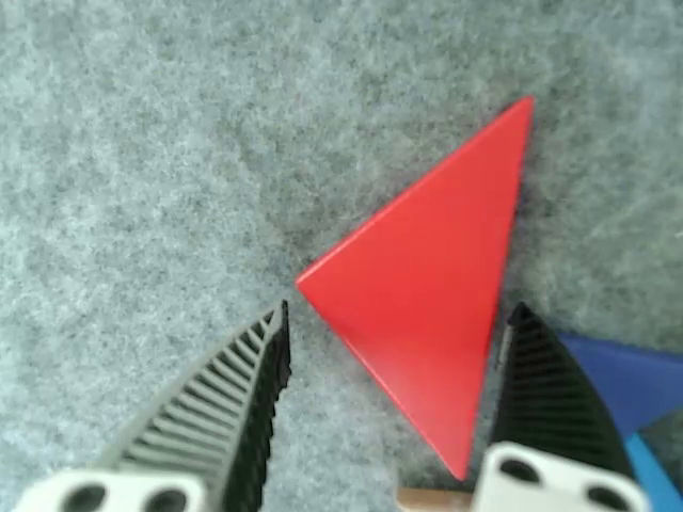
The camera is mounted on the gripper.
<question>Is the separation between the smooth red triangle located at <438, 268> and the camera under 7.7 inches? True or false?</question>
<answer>true</answer>
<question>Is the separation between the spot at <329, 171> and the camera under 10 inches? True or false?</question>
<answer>true</answer>
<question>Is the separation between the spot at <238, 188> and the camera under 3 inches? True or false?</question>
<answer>false</answer>
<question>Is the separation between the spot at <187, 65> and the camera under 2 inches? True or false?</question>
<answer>false</answer>
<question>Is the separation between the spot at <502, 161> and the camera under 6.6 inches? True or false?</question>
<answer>true</answer>
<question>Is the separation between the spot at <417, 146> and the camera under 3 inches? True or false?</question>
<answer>false</answer>
